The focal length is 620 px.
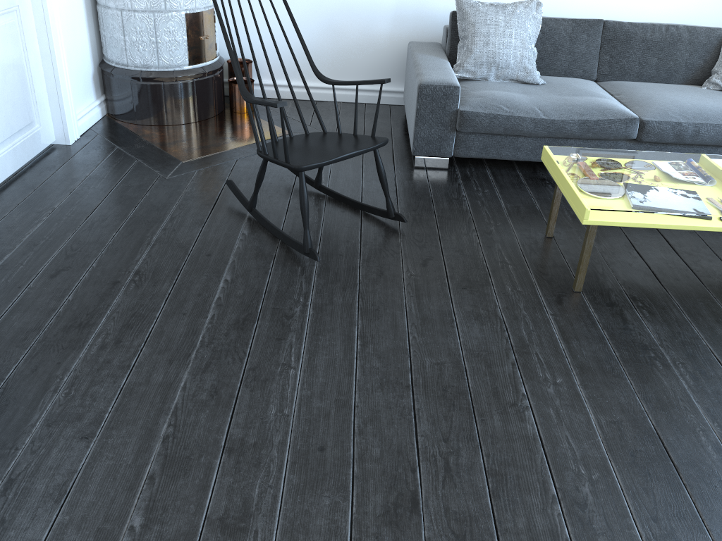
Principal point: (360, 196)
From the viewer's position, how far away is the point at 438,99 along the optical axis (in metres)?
3.23

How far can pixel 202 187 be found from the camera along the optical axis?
3.06 m

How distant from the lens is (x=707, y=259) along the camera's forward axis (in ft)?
8.79

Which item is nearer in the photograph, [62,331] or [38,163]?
[62,331]

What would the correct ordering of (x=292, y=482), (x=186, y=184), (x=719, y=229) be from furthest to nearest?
(x=186, y=184) > (x=719, y=229) > (x=292, y=482)

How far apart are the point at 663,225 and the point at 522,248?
633 mm

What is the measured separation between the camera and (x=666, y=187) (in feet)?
35.3

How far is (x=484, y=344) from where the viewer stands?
2.10 metres

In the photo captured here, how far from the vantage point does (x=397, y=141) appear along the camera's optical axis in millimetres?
3770

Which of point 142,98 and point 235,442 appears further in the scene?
point 142,98

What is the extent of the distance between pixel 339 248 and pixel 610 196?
31.1 ft

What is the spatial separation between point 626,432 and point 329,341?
36.7 inches

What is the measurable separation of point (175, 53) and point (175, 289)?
1.87m

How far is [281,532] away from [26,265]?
1.53 metres

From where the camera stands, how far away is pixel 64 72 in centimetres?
335

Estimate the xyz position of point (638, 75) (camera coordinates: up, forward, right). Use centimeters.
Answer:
(76, 387, 173)

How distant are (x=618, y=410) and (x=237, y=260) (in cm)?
147

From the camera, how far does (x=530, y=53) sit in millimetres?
3596

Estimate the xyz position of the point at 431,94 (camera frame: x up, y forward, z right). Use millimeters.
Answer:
(532, 3217, 364)

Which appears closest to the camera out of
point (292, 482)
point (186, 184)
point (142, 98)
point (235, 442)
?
point (292, 482)

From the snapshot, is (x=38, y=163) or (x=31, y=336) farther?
(x=38, y=163)

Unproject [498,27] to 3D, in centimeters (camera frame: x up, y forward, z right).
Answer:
(98, 357, 79)

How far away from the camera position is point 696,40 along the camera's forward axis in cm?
382
